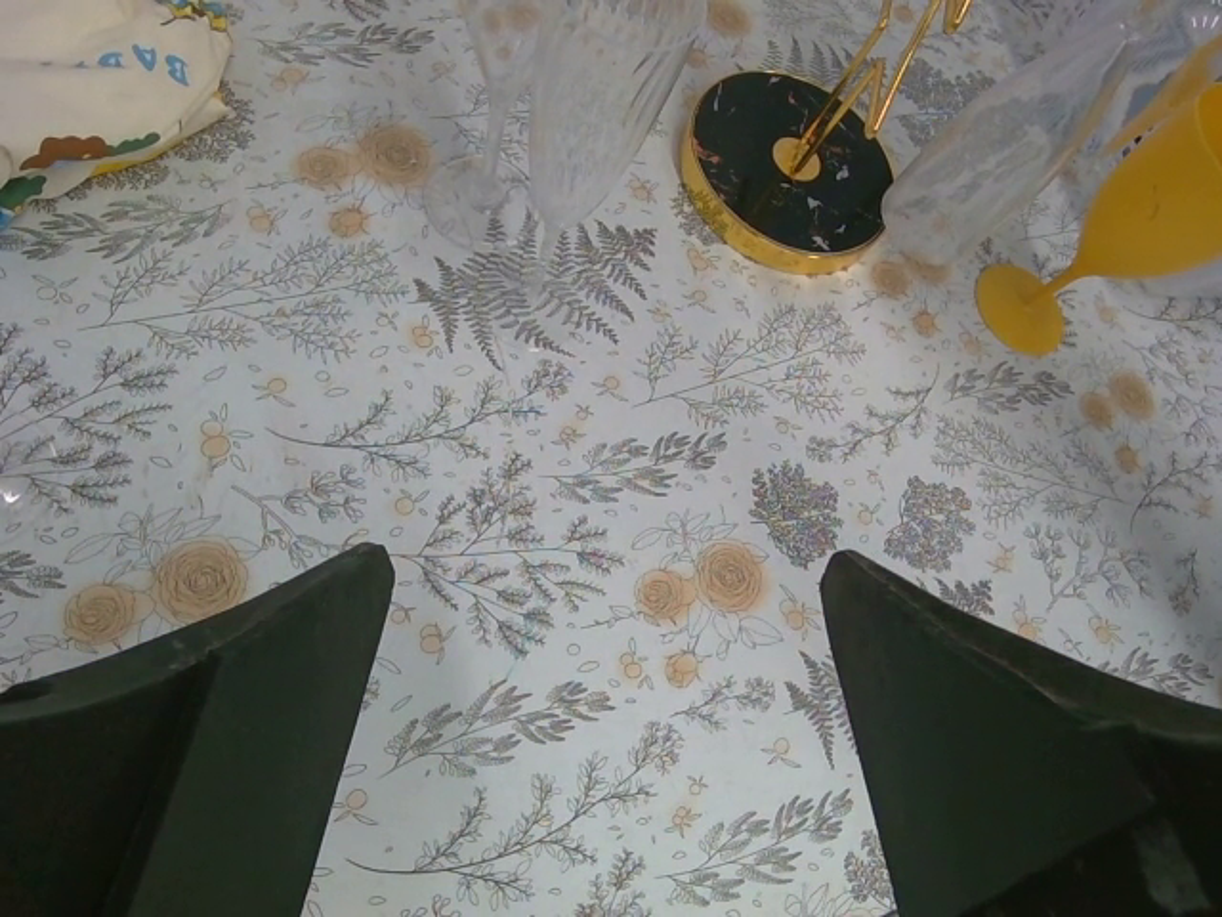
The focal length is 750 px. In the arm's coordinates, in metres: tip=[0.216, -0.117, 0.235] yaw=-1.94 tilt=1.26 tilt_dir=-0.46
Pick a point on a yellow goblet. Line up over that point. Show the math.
Yellow goblet: pixel (1146, 191)
Where the gripper would land: (479, 673)
Gap right in the image ≈ 0.335 m
Gap up in the image ≈ 0.253 m
Image right, in the arm's axes = (cos(yaw), sin(yaw)) = (cos(-1.94), sin(-1.94)) = (-0.361, -0.933)
Image up, in the arm's axes = (-sin(yaw), cos(yaw)) = (0.933, -0.361)
Move = gap right × image right + gap up × image up = 0.335 × (-0.361, -0.933) + 0.253 × (0.933, -0.361) = (0.115, -0.404) m
Goal = tip + move = (0.216, -0.117) + (0.115, -0.404) = (0.331, -0.521) m
Length of the move = √(0.115² + (-0.404)²) = 0.420 m
Lined up before the move (within 0.02 m)? 0.420 ≥ 0.02, so no
